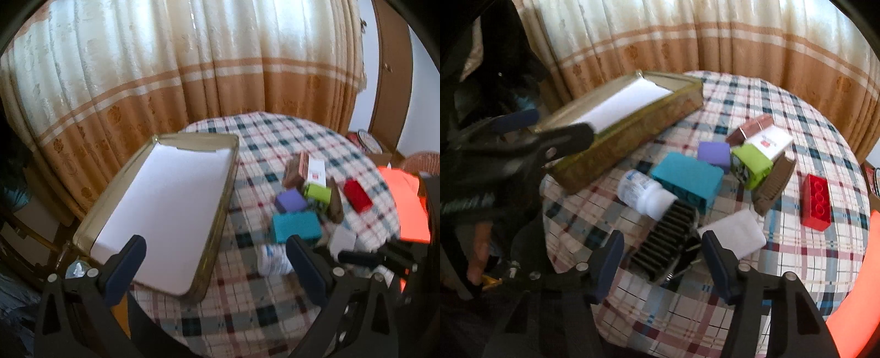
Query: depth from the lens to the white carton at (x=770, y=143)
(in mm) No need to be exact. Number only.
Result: 173
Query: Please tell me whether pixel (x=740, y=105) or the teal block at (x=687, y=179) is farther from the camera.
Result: pixel (x=740, y=105)
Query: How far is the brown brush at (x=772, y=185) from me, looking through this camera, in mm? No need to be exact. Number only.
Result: 155
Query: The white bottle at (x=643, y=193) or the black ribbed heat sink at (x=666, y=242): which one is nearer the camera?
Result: black ribbed heat sink
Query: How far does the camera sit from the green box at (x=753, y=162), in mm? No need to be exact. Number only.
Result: 155
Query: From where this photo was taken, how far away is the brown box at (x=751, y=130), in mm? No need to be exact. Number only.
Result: 176
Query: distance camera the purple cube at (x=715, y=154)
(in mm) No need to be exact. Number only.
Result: 185
